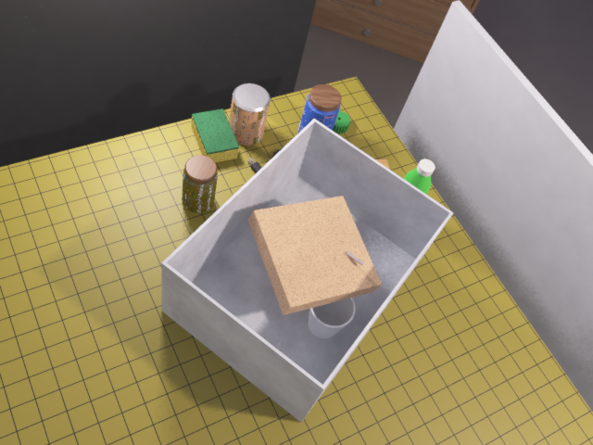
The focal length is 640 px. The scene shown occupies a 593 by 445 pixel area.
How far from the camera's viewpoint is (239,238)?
1.186 metres

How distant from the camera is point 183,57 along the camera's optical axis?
1.504 metres

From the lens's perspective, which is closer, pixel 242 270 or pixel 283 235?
pixel 283 235

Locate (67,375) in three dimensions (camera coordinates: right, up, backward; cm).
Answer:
(-36.1, -24.0, -100.0)

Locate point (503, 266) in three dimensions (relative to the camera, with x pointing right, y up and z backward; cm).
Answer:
(50.9, -10.8, -156.1)

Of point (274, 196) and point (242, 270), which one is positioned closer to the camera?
point (242, 270)

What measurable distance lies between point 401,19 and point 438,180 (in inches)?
44.98

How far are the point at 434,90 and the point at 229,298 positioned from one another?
808 millimetres

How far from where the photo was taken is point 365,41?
8.908 ft

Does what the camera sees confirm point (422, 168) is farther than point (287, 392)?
Yes

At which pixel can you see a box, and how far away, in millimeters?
[312, 253], 1048 millimeters

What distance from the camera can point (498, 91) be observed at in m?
1.395

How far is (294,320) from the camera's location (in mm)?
1117

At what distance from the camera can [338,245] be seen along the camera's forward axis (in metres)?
1.075

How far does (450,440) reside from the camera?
1054mm

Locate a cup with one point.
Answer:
(331, 317)

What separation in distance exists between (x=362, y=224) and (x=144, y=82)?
650 millimetres

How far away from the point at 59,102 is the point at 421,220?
0.857 m

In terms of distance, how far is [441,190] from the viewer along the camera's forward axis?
1.690 meters

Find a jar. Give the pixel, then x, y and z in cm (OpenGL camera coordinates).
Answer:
(199, 184), at (-17.1, 6.8, -112.2)
